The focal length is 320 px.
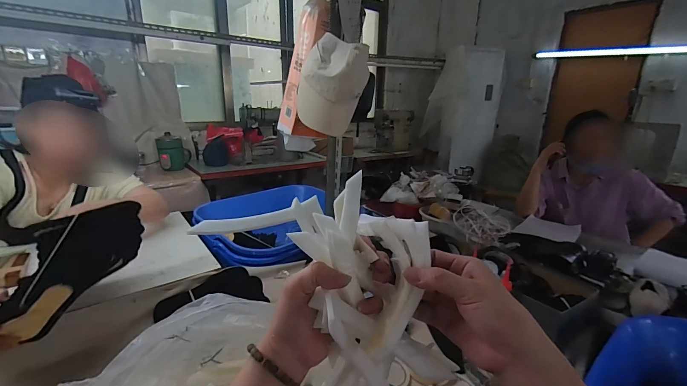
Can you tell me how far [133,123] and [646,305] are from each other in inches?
98.11

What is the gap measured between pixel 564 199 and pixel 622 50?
59.71 inches

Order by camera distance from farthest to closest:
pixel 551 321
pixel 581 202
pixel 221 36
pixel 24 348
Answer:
pixel 221 36 → pixel 581 202 → pixel 551 321 → pixel 24 348

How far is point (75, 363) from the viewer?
2.071 feet

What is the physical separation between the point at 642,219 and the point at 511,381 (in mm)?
1428

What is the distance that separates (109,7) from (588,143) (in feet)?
8.531

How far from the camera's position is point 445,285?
0.911 feet

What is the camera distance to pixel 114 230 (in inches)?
25.15

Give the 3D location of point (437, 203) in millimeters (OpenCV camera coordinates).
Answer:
(343, 40, 1167)

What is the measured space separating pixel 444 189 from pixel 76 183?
126.8 centimetres

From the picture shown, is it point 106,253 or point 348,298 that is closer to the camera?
point 348,298

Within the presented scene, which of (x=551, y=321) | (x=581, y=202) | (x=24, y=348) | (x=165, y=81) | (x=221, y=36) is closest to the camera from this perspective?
(x=24, y=348)

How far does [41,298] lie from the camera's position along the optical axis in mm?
532

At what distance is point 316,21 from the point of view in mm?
821

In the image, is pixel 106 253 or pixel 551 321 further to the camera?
pixel 551 321

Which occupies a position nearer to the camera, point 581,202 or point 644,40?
point 581,202

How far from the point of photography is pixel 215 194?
2.164m

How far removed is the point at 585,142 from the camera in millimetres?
1287

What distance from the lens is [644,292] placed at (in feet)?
2.466

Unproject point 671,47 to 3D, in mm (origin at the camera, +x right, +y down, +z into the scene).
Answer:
(1934, -862, 1881)

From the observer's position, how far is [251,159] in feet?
7.279

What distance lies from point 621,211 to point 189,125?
2.464m

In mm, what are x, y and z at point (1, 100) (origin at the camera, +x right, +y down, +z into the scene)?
(-1804, -488, 1678)
